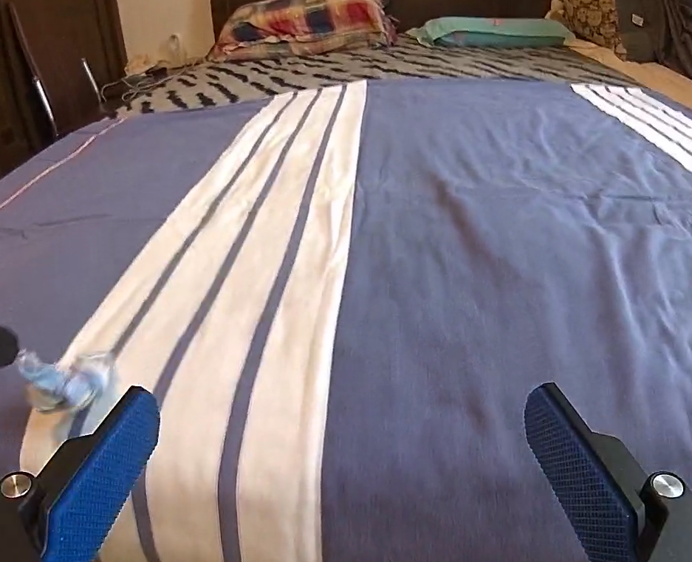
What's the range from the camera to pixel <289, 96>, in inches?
~35.0 in
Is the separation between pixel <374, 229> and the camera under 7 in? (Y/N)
N
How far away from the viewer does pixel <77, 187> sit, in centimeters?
~58.8 cm
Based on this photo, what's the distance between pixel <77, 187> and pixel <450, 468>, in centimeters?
~63.8 cm
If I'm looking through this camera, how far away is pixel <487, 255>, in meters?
~0.320 m
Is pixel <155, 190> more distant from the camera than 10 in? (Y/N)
Y
